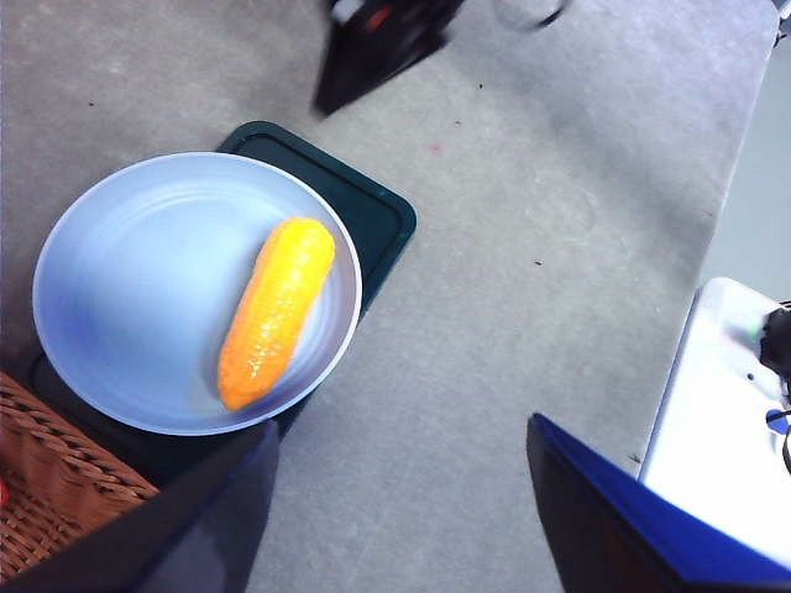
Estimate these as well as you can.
**Question:** What's the camera depth reading for the corn?
**Answer:** ~36.1 cm.

**Question:** What's the camera depth reading for the plate?
**Answer:** ~38.7 cm.

**Question:** What's the camera depth reading for the white box?
**Answer:** ~43.5 cm.

**Question:** What's the biggest dimension of the corn?
**Answer:** ~13.9 cm.

**Question:** What does the corn measure across?
**Answer:** ~4.4 cm.

**Question:** Straight-line distance, the plate located at x=124, y=283 to the corn located at x=274, y=309?
**Answer:** ~11.3 cm.

